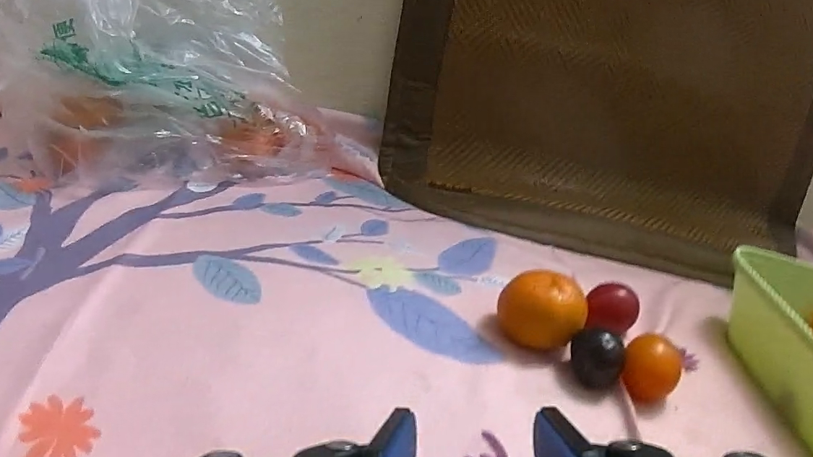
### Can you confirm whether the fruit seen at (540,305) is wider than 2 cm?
Yes

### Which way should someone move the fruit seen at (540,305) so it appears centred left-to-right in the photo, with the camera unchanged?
left

